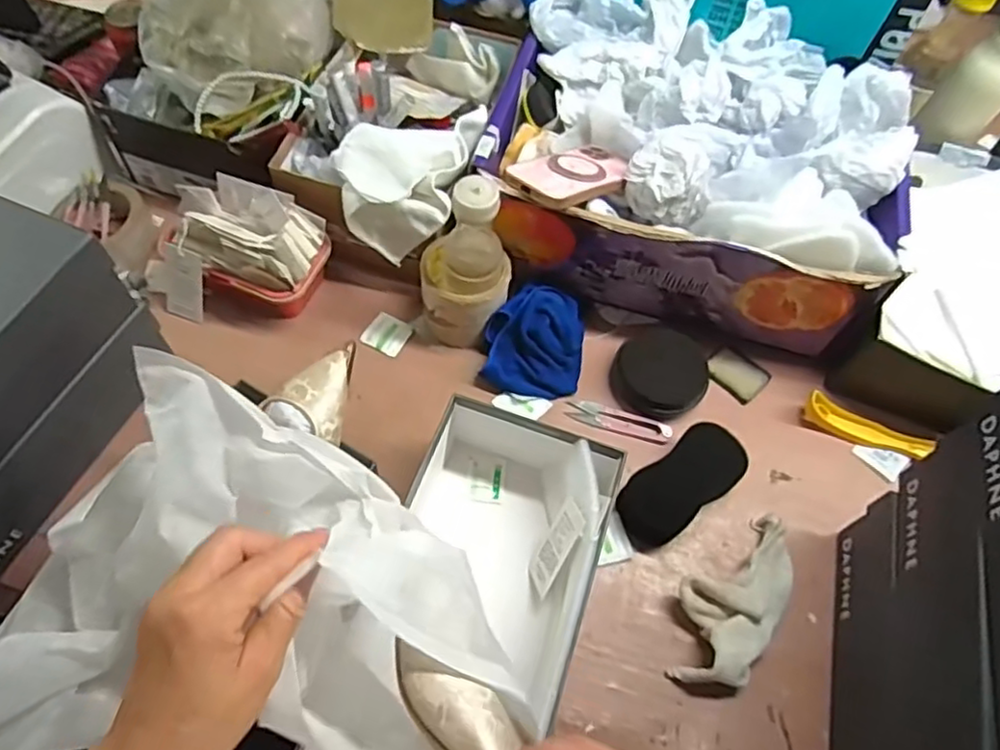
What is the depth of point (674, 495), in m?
0.610
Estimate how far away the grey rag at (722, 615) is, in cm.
56.3
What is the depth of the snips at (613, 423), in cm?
66.2
